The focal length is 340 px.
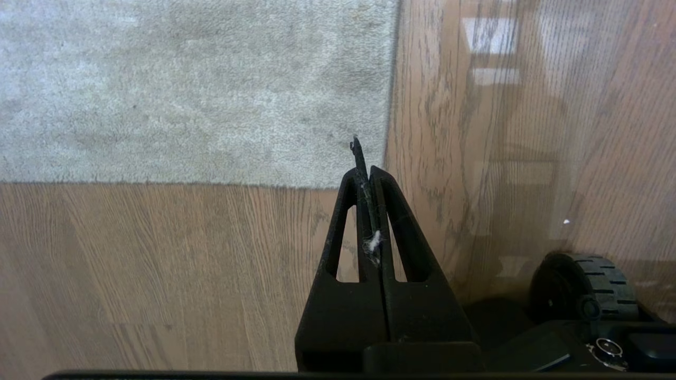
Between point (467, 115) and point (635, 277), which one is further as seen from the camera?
point (635, 277)

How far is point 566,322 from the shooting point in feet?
1.228

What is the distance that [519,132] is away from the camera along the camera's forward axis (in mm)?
465

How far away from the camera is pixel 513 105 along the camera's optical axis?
0.451 metres

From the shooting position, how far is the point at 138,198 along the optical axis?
52.4 cm

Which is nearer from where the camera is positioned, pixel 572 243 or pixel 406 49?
pixel 406 49

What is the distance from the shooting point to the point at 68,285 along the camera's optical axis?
23.59 inches

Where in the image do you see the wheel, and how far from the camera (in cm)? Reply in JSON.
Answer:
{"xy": [583, 287], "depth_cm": 44.5}

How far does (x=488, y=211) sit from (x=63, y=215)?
2.183 feet

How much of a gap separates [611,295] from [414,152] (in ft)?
1.007

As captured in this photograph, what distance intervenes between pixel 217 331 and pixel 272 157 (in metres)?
0.364

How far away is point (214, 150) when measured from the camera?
1.562 feet

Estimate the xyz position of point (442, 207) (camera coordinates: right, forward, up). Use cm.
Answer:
(15.8, 51.5, -1.6)

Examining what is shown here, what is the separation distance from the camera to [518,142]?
470 millimetres

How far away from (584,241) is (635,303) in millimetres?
122

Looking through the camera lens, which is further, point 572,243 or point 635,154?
point 572,243

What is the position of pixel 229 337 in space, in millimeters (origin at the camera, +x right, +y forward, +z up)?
(-201, 634, -261)

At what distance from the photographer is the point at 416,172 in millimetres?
494
